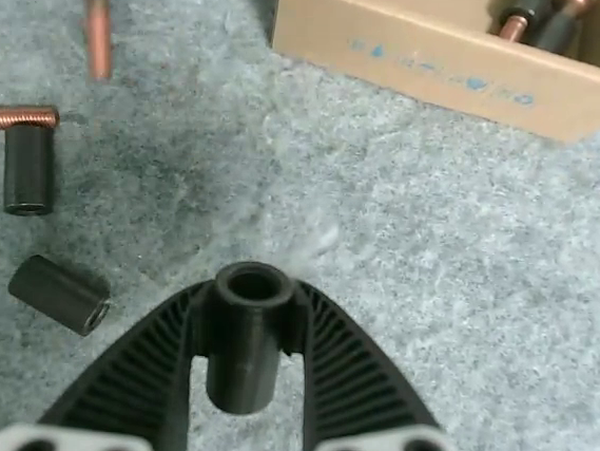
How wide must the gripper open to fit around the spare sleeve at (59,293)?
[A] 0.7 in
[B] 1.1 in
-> [A]
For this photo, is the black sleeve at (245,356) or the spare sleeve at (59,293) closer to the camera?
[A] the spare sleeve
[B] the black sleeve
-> [B]
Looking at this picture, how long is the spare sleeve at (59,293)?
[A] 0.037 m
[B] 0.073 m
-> [A]
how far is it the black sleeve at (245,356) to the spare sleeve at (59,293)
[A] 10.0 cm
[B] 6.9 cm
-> [A]
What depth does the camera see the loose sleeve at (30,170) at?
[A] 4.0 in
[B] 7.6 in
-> [B]
